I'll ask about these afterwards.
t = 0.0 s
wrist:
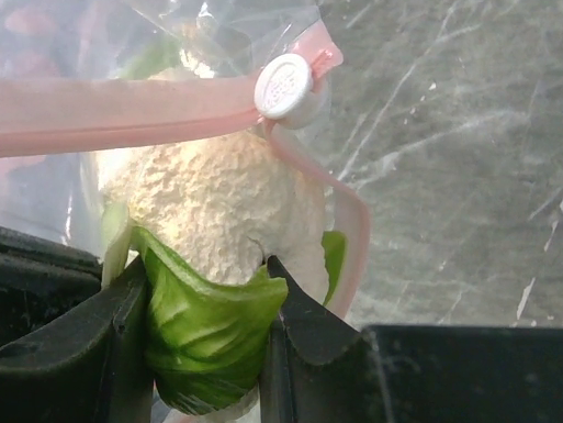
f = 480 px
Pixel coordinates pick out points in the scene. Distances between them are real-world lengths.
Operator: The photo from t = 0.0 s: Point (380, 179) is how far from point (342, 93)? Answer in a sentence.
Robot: A string stretched from point (342, 93) to point (380, 179) would measure 3.3 inches.
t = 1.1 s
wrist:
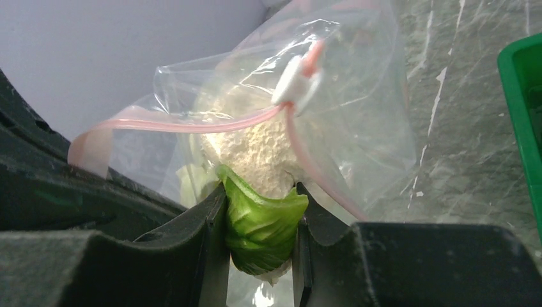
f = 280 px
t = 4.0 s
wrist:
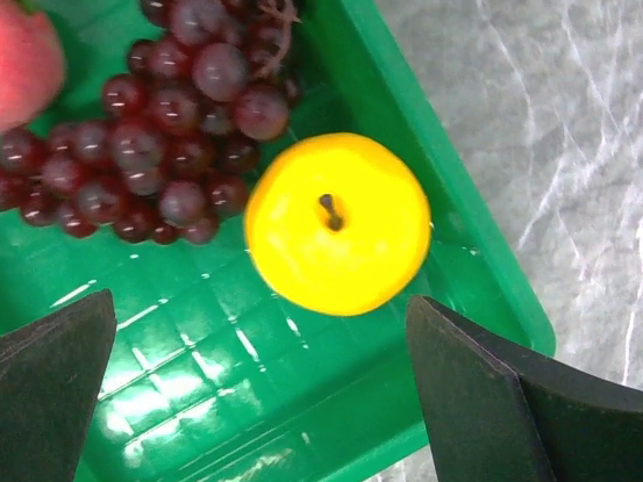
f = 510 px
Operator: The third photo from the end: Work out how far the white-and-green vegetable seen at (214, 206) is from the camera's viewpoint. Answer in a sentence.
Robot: Measured from the camera, the white-and-green vegetable seen at (214, 206) is 4.7 inches away.
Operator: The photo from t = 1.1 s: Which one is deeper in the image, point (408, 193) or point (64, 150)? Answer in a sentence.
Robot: Of the two, point (64, 150) and point (408, 193), the farther is point (408, 193).
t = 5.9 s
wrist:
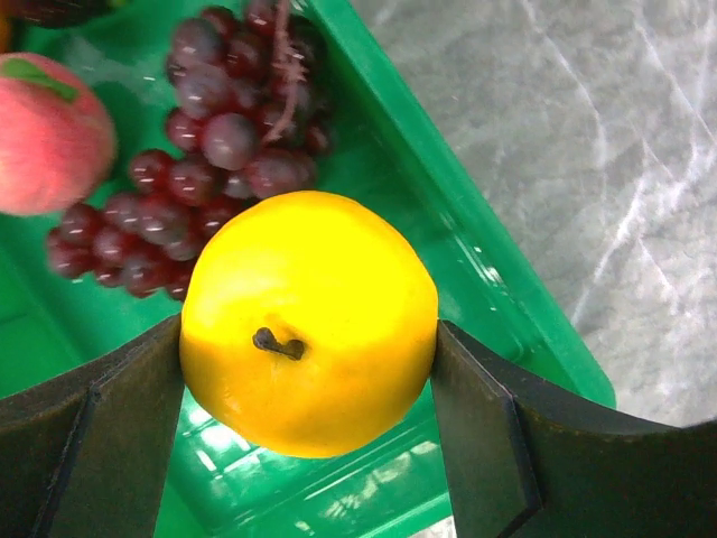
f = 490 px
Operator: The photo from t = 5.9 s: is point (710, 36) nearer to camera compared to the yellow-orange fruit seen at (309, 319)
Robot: No.
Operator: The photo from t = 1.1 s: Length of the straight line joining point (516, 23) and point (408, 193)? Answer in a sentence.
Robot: The estimated distance from point (408, 193) to point (516, 23) is 9.4 inches.
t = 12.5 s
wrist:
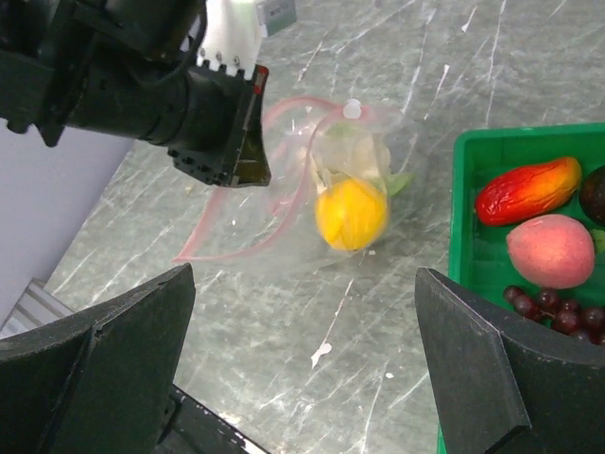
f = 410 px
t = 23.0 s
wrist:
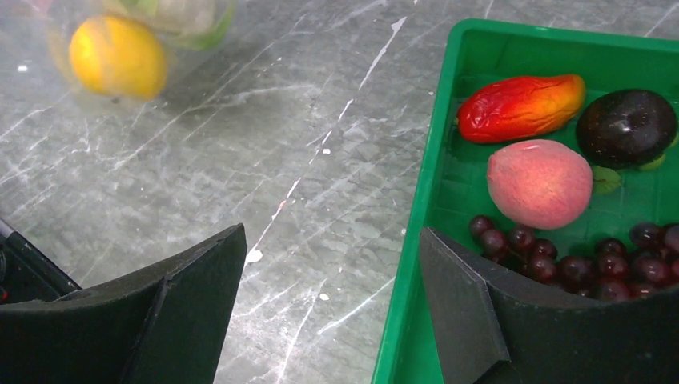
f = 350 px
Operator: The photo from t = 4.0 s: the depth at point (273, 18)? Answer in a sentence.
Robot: The range from the camera to point (273, 18) is 8.0 inches.
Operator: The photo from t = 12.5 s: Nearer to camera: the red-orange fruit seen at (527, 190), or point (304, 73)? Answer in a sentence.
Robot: Looking at the red-orange fruit seen at (527, 190) and point (304, 73), what sits nearer the lens is the red-orange fruit seen at (527, 190).
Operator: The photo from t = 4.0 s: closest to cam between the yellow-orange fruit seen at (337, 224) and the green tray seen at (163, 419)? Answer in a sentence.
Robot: The nearer to the camera, of the yellow-orange fruit seen at (337, 224) and the green tray seen at (163, 419), is the yellow-orange fruit.
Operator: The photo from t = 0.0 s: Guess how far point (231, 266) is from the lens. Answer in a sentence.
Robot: From where the picture was taken, point (231, 266) is about 4.6 inches away.
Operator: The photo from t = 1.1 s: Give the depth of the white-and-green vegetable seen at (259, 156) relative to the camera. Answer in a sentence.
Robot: The distance from the camera to the white-and-green vegetable seen at (259, 156) is 4.8 inches.
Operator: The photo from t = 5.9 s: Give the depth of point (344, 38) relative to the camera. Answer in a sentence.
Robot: Point (344, 38) has a depth from the camera of 6.9 inches.
